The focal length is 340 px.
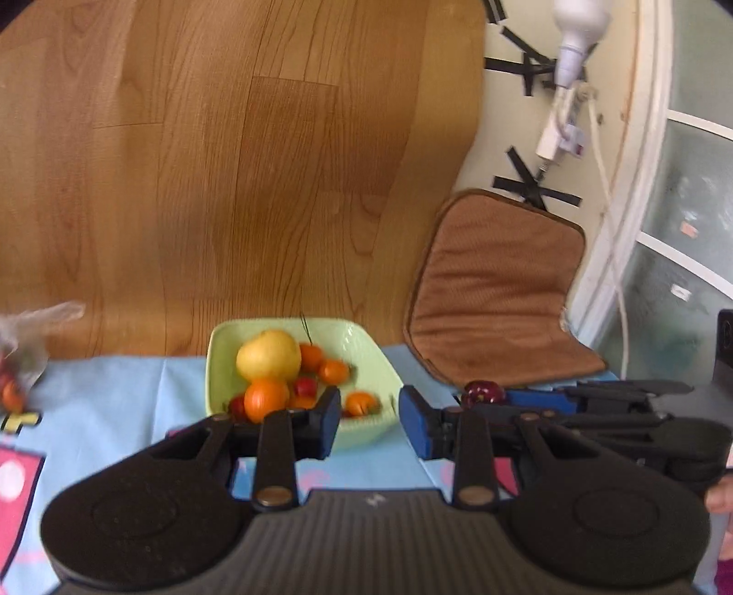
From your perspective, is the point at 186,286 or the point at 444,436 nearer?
the point at 444,436

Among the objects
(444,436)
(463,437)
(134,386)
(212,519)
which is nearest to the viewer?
(212,519)

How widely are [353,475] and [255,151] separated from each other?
326 mm

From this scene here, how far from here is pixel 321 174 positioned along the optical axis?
0.35 meters

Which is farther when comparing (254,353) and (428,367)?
(428,367)

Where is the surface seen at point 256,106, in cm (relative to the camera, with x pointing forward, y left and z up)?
(28.2, 11.9, 21.0)

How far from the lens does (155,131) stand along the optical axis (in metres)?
0.26

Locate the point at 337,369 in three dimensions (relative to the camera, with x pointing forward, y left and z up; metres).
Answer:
(0.361, 0.040, -0.058)

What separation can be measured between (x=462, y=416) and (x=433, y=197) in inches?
14.83

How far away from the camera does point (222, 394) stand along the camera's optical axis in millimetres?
288

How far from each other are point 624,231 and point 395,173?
514 millimetres

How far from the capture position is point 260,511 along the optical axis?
0.06m

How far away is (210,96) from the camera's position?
261mm

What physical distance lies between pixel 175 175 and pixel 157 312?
17.4 centimetres

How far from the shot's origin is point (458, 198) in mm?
436

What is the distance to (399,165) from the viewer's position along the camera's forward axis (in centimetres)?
37.2

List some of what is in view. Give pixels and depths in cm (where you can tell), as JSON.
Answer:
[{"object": "wooden board", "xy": [239, 160], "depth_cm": 30.8}, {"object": "brown cushion", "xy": [495, 284], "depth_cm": 52.7}, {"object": "pale green square bowl", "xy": [366, 424], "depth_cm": 25.8}, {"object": "yellow fruit", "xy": [268, 355], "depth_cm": 30.9}, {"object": "clear plastic bag", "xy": [27, 333]}]

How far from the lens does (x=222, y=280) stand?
0.39 meters
